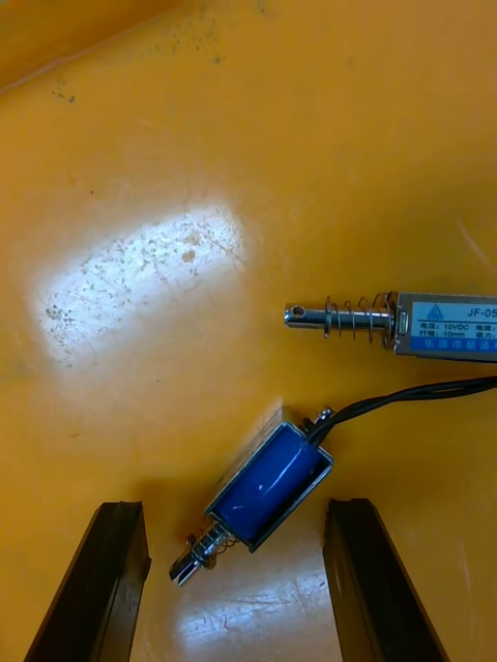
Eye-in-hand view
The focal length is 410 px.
- camera range to the spot at pixel [324, 261]: 10 centimeters
- the spot at pixel [23, 166] z-depth: 11 centimeters
- camera-to-spot at pixel [388, 145] distance: 10 centimeters
- straight-line distance the spot at pixel [264, 166] to the spot at pixel [388, 145]: 3 centimeters
- estimated 3D distance, the spot at pixel [174, 58] to the spot at pixel [290, 171]: 4 centimeters
- the spot at pixel [290, 171] camera distance: 10 centimeters
